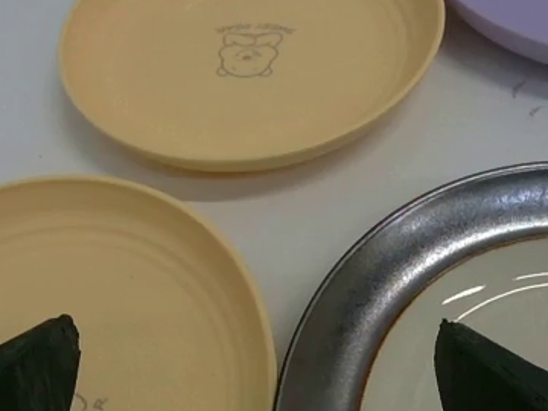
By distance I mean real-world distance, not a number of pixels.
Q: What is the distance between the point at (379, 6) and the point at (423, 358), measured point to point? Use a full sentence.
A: The Euclidean distance from the point at (379, 6) to the point at (423, 358) measures 20.5 centimetres.
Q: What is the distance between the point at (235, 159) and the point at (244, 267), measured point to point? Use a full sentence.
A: The Euclidean distance from the point at (235, 159) to the point at (244, 267) measures 5.7 centimetres.
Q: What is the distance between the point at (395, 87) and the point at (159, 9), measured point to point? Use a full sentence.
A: The Euclidean distance from the point at (395, 87) to the point at (159, 9) measures 15.2 centimetres.
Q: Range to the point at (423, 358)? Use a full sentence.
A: The point at (423, 358) has a depth from the camera of 21.8 centimetres.
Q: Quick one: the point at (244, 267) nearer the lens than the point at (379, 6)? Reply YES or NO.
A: YES
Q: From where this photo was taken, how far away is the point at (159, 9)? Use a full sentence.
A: The point at (159, 9) lies at roughly 36.1 centimetres from the camera.
